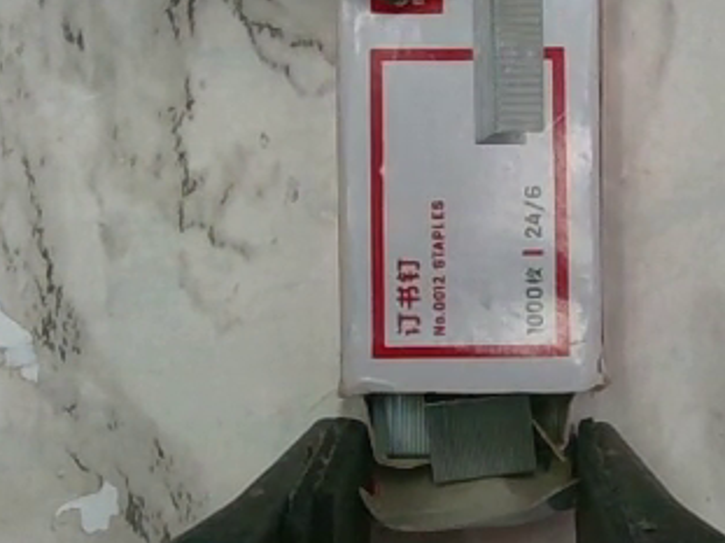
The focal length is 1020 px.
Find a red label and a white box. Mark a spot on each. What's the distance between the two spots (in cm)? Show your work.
Red label: pixel (430, 3), depth ≈ 13.9 cm
White box: pixel (469, 215), depth ≈ 13.9 cm
Gap in the image plane ≈ 3.0 cm
Depth gap = 13.9 - 13.9 = 0.0 cm
Straight-line distance = √(gap in the image plane² + depth gap²) = √(3.0² + 0.0²) = 3.0 cm
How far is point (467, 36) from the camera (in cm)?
13.9
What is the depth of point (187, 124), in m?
0.154
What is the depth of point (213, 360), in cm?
15.3
